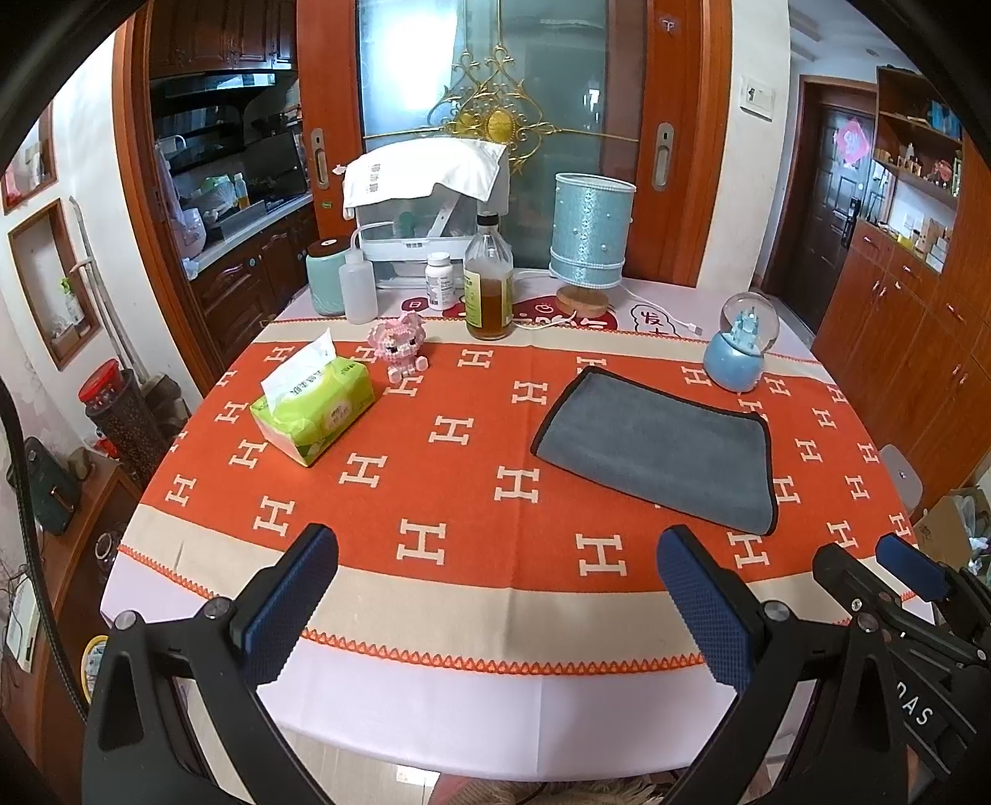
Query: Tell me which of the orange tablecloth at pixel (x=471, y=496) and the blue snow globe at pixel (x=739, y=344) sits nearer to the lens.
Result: the orange tablecloth
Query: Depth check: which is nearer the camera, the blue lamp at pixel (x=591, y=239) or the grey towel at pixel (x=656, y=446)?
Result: the grey towel
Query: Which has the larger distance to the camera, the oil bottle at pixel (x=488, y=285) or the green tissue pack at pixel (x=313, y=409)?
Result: the oil bottle
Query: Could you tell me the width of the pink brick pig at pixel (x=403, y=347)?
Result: 8 cm
